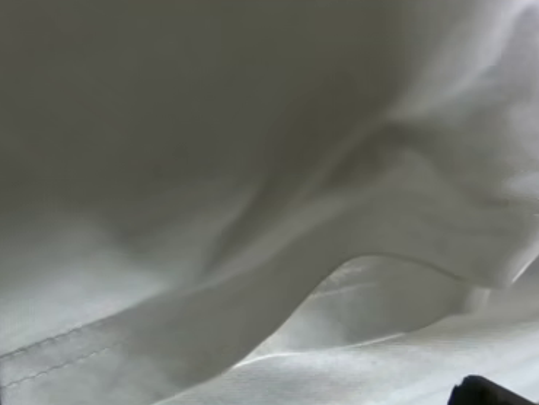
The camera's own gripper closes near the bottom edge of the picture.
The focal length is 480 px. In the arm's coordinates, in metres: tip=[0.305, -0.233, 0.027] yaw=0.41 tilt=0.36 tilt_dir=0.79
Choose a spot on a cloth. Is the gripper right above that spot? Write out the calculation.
Cloth: pixel (178, 195)
Spot straight below the gripper: (192, 348)
Error right in the picture ≈ -0.002 m
Error up in the picture ≈ 0.037 m
Picture right, in the arm's axes = (cos(yaw), sin(yaw)) = (cos(0.41), sin(0.41)) = (0.917, 0.399)
Picture up, in the arm's axes = (-sin(yaw), cos(yaw)) = (-0.399, 0.917)
Move = error right × picture right + error up × picture up = -0.002 × (0.917, 0.399) + 0.037 × (-0.399, 0.917) = (-0.017, 0.033) m
New position = tip + move = (0.305, -0.233) + (-0.017, 0.033) = (0.288, -0.200) m
Distance to move = √((-0.017)² + 0.033²) = 0.037 m
Lined up (within 0.02 m)? 0.037 ≥ 0.02, so no
